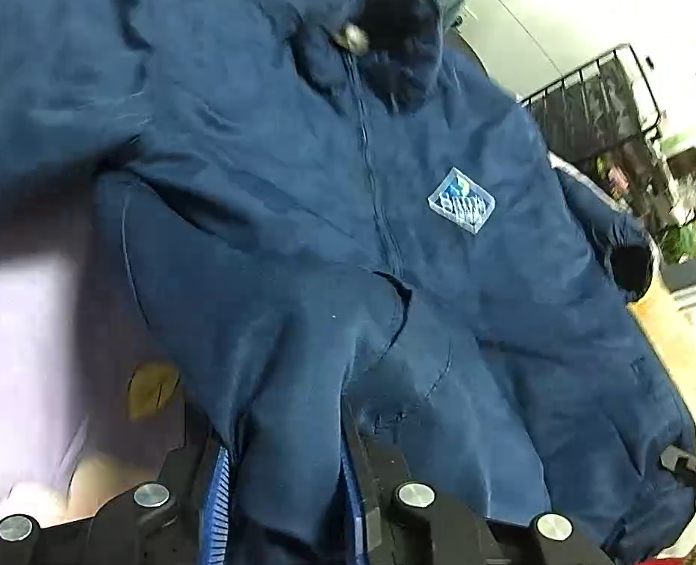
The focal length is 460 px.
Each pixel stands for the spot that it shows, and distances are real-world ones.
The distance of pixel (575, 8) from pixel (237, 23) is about 1748 mm.
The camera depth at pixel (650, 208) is 1191 mm.
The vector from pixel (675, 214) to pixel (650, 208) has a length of 111 mm.
